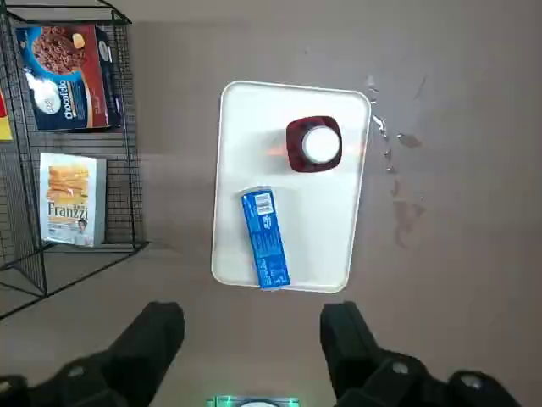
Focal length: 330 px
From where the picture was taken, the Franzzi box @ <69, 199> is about 22.2 in away.
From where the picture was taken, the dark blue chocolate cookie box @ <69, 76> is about 20.1 in away.
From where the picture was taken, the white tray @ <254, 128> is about 23.2 in away.
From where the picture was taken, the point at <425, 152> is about 23.5 in away.
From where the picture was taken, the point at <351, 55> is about 22.3 in away.
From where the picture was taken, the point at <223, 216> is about 24.4 in away.
